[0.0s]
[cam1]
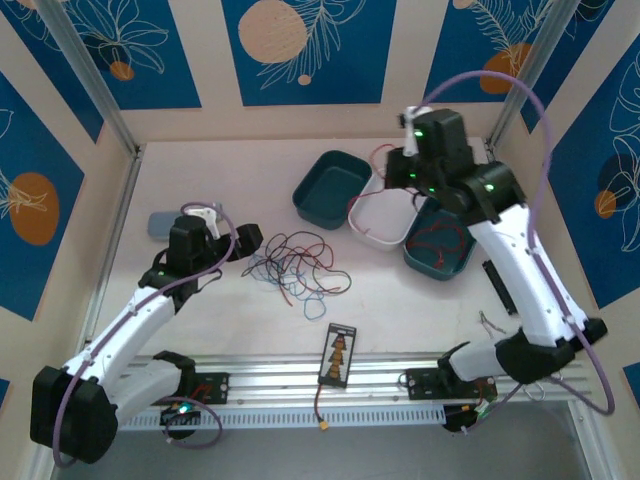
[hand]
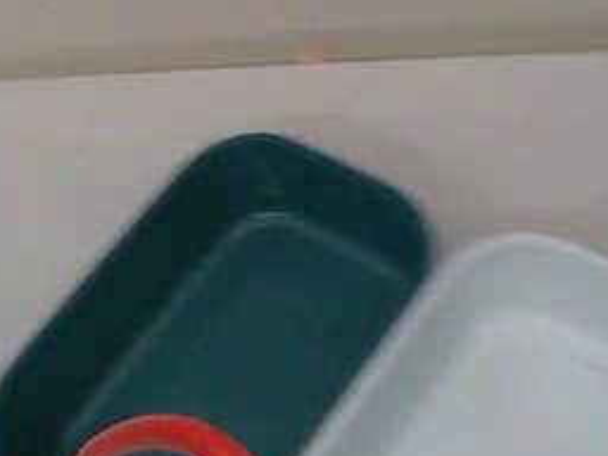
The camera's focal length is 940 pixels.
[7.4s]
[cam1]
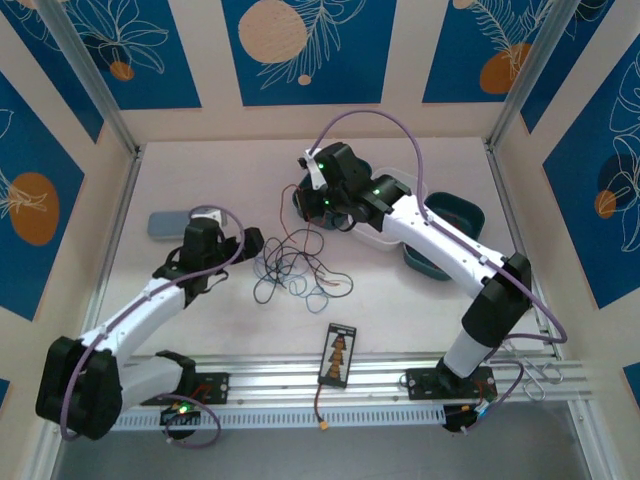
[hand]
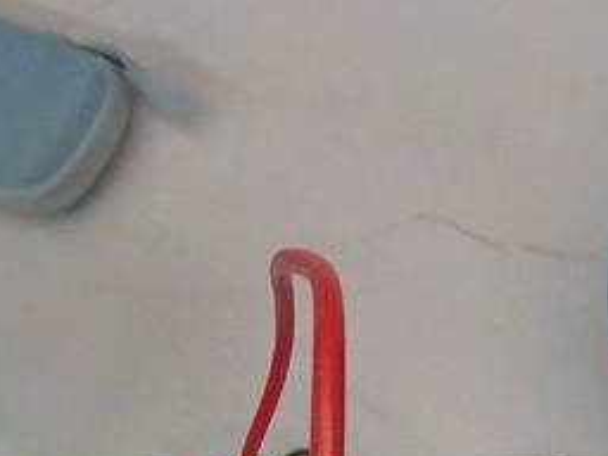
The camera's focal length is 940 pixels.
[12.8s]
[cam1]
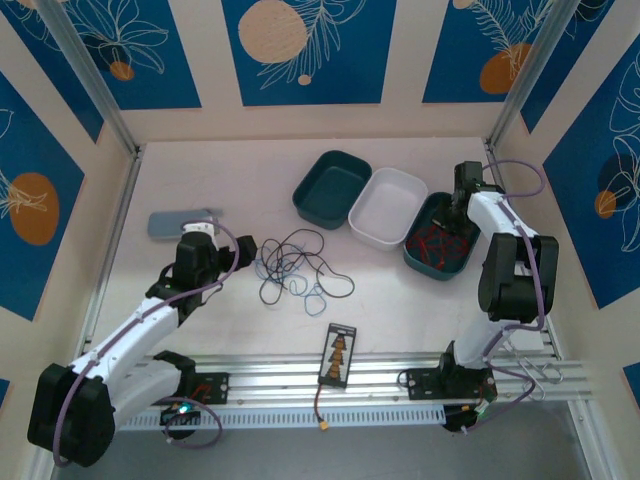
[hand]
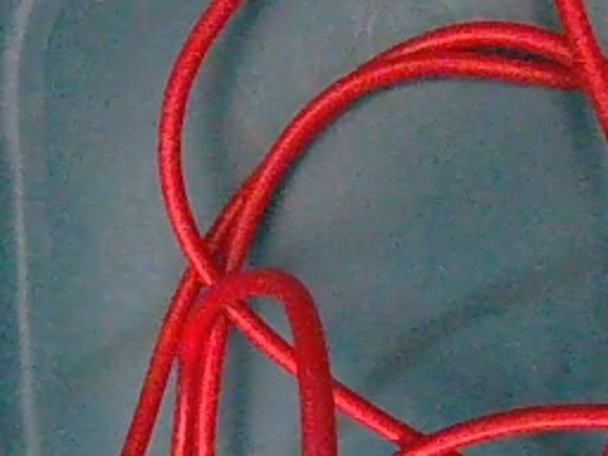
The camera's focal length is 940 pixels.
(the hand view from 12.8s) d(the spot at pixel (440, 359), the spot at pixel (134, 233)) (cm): 5
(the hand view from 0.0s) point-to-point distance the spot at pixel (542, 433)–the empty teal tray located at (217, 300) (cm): 21
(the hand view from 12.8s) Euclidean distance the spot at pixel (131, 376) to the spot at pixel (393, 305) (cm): 4
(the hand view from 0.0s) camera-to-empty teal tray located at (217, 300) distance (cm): 56
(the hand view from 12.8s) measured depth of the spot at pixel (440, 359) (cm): 14
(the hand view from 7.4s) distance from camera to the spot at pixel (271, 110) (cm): 43
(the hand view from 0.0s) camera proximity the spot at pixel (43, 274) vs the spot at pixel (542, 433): spot at pixel (542, 433)
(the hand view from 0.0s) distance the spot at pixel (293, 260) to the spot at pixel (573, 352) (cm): 17
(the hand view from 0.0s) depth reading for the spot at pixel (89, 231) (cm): 61
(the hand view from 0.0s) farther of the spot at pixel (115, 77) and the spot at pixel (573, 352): spot at pixel (115, 77)
